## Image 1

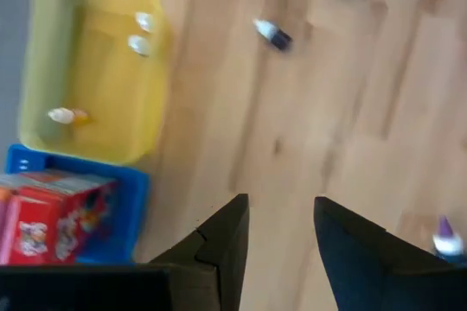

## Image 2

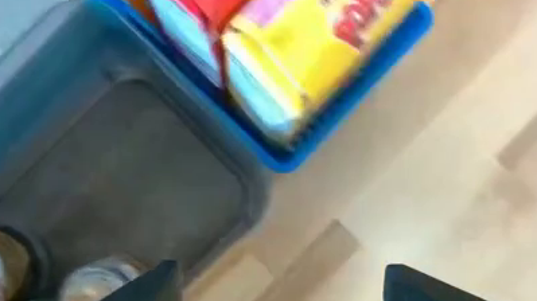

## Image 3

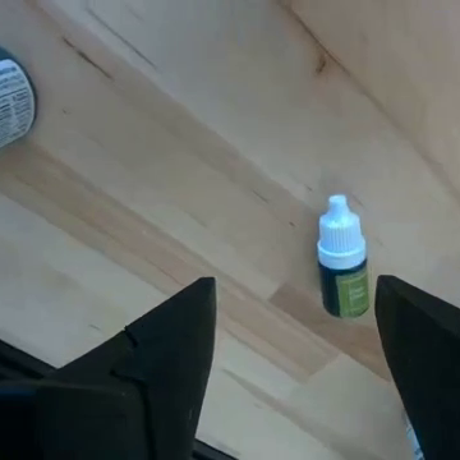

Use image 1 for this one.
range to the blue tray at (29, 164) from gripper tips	34.4 centimetres
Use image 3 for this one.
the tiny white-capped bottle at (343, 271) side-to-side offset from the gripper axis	right by 1.8 centimetres
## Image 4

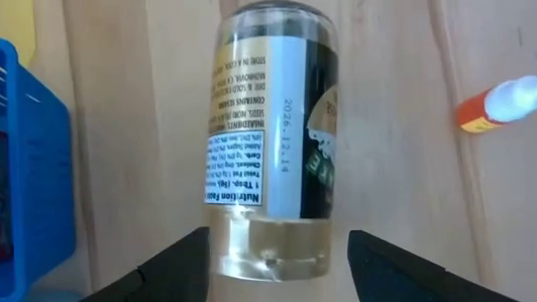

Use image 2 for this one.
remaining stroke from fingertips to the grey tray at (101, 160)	17.1 centimetres
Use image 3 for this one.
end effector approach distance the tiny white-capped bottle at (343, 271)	4.2 centimetres
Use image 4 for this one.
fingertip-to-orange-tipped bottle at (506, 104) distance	12.2 centimetres
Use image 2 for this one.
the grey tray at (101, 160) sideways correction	left by 10.1 centimetres
